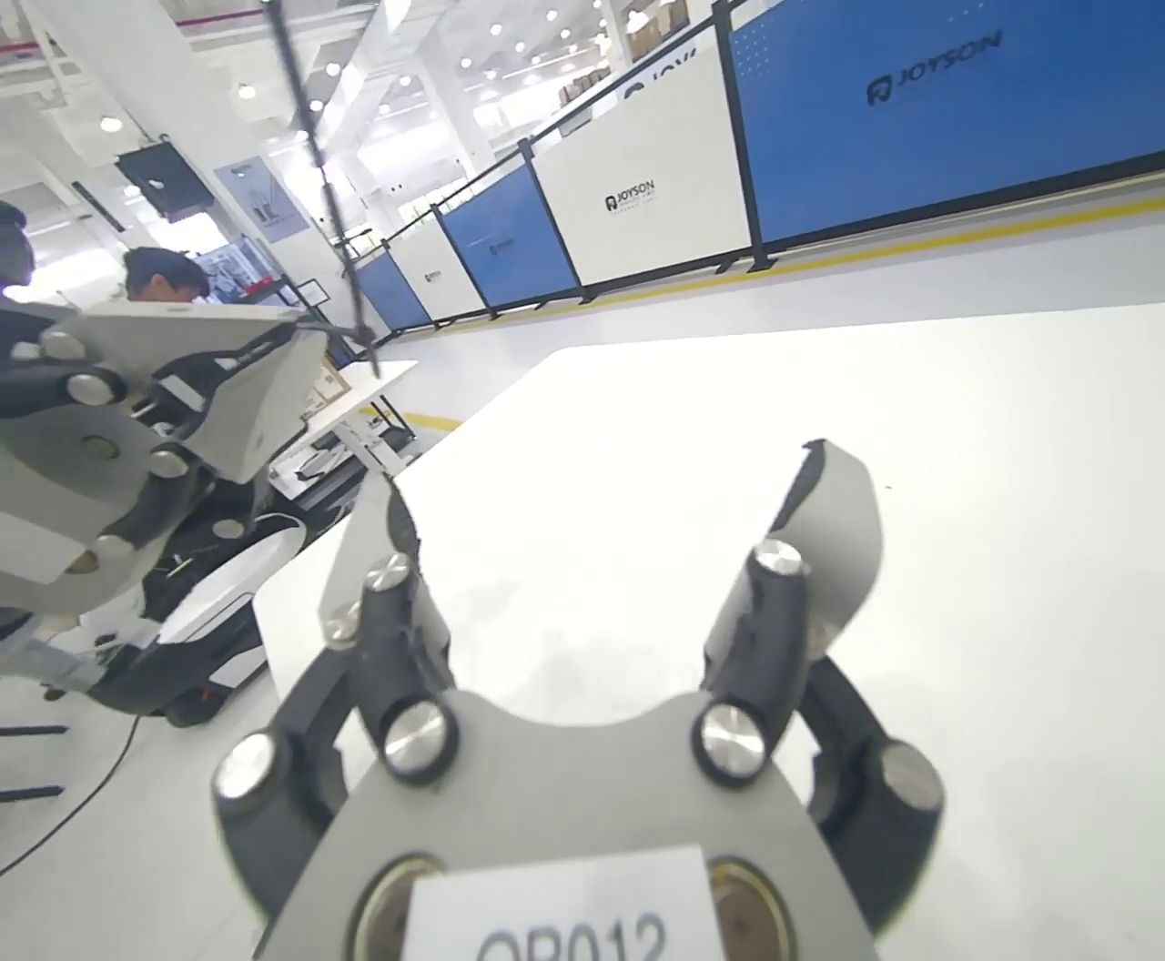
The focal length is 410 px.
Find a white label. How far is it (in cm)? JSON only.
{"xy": [553, 901], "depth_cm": 4.4}
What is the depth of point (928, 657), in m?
0.195
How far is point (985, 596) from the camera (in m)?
0.205
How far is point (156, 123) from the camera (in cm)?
228.5
